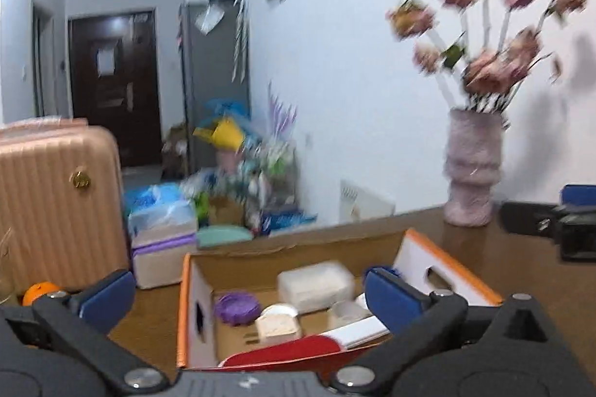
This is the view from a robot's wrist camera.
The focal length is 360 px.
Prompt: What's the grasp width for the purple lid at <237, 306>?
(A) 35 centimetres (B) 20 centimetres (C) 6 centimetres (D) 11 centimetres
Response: (C) 6 centimetres

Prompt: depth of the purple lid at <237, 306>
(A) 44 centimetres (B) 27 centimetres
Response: (A) 44 centimetres

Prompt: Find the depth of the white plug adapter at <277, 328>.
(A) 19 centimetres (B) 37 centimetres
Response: (B) 37 centimetres

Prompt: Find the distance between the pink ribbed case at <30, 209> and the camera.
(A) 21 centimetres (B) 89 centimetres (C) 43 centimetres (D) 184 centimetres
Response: (C) 43 centimetres

